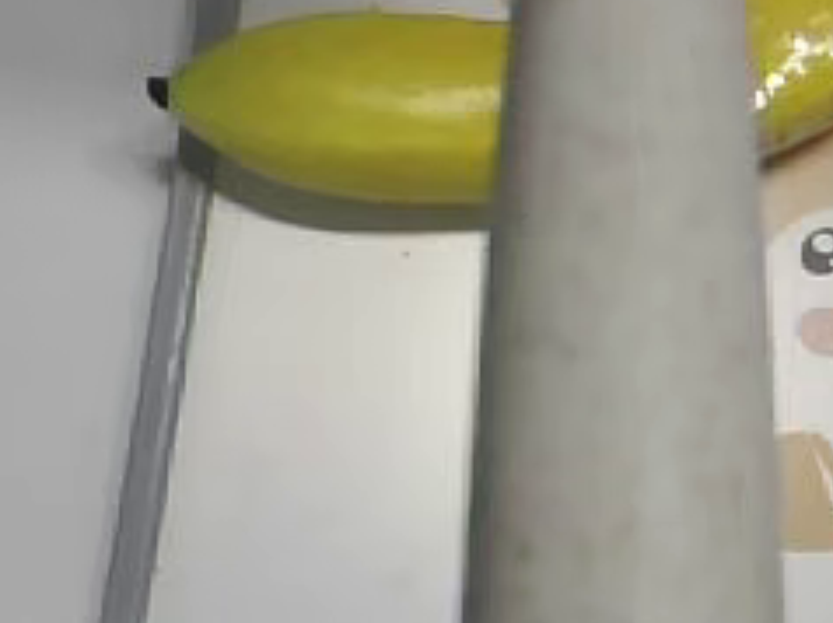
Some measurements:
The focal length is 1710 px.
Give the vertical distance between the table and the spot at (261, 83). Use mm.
35
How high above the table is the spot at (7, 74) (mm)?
0
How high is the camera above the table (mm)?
340
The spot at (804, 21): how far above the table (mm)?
35
